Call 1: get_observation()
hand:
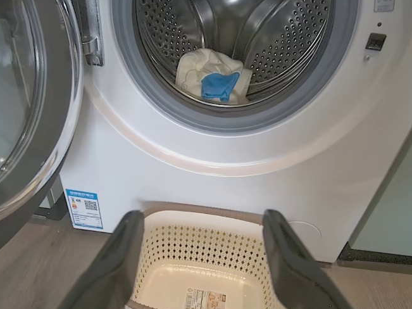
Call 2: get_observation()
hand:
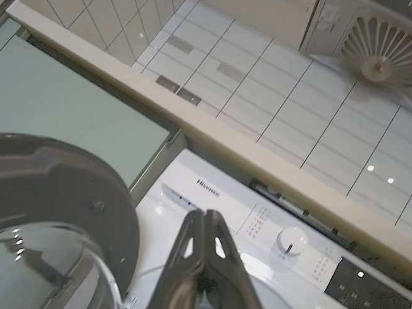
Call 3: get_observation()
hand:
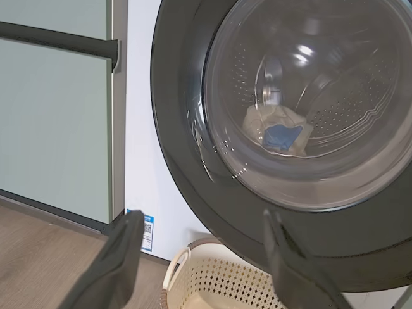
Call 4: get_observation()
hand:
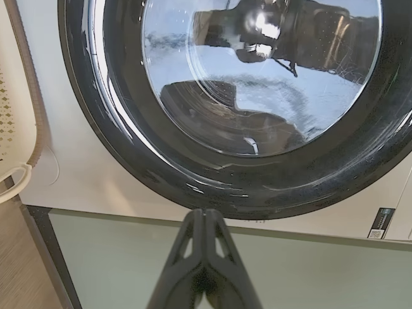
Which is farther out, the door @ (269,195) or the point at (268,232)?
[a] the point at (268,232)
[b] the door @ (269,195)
a
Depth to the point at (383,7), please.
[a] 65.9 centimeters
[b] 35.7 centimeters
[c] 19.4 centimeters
b
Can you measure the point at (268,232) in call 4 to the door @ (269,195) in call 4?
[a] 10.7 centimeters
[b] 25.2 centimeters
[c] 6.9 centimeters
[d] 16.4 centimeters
a
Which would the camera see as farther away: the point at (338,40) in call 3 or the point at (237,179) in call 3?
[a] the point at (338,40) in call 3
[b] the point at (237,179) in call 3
b
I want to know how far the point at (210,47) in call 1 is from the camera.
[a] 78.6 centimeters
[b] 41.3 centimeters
a
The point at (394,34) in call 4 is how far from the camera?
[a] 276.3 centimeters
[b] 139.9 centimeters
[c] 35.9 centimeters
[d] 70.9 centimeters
c
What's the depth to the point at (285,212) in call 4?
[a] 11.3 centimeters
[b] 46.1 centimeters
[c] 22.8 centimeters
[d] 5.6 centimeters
b
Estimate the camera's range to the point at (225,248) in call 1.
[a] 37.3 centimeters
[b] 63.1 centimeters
b
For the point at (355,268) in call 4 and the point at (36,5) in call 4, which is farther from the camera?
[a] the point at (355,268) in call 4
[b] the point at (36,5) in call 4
a
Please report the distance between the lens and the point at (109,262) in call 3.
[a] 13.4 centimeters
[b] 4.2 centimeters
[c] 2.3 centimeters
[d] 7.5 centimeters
d
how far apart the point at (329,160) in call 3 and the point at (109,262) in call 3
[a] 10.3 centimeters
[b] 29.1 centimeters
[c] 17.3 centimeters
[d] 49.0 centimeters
d
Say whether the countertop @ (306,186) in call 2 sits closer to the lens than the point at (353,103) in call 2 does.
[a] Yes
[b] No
a
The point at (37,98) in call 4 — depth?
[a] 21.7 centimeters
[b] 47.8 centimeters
b
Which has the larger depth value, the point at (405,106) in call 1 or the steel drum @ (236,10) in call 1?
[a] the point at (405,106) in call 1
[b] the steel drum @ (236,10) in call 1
b
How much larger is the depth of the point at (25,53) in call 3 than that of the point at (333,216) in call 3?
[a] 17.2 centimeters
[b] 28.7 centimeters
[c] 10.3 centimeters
c
